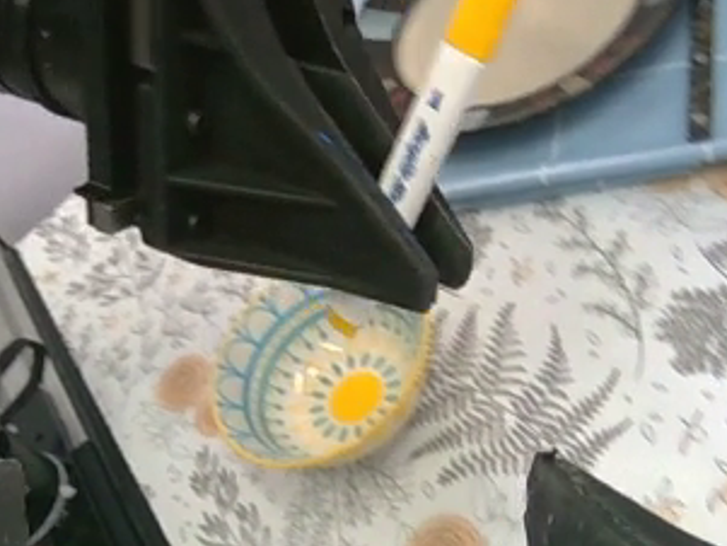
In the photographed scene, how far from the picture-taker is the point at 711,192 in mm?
493

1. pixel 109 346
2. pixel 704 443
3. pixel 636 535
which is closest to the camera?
pixel 636 535

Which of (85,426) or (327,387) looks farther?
(85,426)

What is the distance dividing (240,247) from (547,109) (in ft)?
1.007

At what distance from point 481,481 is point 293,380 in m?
0.122

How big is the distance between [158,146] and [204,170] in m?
0.014

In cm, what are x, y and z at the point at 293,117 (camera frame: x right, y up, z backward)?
(-1.9, 4.0, -25.3)

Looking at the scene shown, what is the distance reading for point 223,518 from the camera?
19.75 inches

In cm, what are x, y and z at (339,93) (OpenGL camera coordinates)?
(-0.7, 5.1, -27.6)

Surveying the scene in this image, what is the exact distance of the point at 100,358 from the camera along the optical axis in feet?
2.052

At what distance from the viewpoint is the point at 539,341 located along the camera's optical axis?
1.586 ft

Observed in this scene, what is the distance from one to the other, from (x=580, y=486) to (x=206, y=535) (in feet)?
1.330

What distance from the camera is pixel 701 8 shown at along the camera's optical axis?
56.1cm

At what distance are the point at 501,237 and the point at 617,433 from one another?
14.1 cm

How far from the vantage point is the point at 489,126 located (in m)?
0.552

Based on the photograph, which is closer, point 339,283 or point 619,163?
point 339,283

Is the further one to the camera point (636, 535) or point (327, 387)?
point (327, 387)

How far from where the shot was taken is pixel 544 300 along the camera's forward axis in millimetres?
497

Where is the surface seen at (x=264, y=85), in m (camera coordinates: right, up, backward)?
(-0.026, 0.048, -0.250)

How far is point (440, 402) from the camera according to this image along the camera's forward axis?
0.487 metres

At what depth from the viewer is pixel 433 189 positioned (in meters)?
0.271

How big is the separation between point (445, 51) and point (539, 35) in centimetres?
38.7

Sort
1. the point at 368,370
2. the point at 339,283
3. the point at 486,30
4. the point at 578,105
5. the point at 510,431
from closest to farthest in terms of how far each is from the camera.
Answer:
the point at 486,30 < the point at 339,283 < the point at 510,431 < the point at 368,370 < the point at 578,105
